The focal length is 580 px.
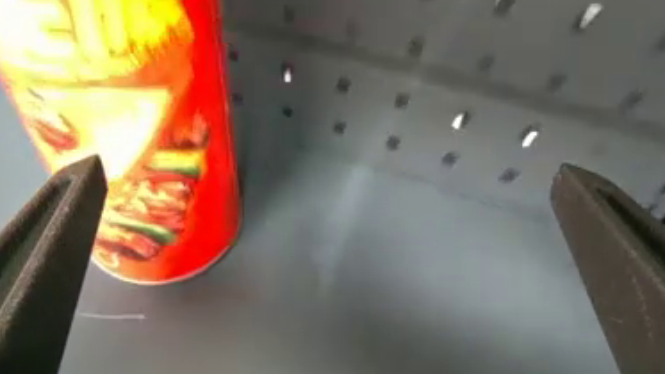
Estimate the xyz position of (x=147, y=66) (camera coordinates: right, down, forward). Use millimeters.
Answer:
(-54, -35, 166)

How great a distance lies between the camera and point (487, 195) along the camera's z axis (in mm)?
270

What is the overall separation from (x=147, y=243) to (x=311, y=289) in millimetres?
71

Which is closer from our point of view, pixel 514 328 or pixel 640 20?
pixel 640 20

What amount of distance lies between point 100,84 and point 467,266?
168 mm

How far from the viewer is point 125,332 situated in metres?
0.234

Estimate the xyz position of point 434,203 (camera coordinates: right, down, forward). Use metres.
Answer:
(0.047, 0.008, 0.276)

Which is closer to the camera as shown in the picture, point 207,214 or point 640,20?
point 640,20

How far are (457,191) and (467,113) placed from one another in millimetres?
51

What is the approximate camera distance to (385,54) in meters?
0.228

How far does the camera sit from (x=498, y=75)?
0.713ft

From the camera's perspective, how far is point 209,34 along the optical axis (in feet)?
0.592

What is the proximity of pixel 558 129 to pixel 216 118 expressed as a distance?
0.128 m

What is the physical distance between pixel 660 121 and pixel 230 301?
0.571ft

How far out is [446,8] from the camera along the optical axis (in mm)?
202

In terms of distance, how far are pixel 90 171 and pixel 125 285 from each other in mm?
153

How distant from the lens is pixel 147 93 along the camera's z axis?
6.78 inches

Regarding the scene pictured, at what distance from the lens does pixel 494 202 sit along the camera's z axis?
27.2cm

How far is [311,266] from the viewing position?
25.5 cm

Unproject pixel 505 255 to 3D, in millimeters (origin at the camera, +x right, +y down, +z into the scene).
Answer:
(75, 30, 260)

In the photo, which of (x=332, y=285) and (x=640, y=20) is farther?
(x=332, y=285)
